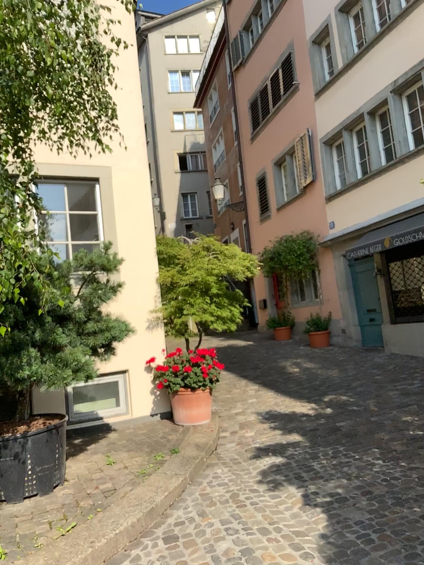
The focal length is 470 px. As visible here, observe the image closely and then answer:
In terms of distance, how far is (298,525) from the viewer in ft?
9.75

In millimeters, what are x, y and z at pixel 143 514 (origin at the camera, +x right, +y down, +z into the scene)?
(-471, 1588, 3227)

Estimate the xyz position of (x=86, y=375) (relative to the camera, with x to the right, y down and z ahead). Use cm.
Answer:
(-100, 75, 376)

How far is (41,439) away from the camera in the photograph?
3561 mm

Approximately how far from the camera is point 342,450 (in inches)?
165

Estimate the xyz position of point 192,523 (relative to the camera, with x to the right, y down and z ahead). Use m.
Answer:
(-0.14, 1.60, 3.14)

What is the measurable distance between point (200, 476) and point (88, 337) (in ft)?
4.77

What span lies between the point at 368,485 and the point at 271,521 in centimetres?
84

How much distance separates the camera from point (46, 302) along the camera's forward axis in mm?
3520

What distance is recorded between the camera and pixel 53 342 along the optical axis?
356 cm

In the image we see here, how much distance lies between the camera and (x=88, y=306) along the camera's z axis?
374cm

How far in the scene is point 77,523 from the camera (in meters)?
3.03

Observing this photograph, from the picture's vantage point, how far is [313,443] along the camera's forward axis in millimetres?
4453

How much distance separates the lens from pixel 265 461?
4.13 metres
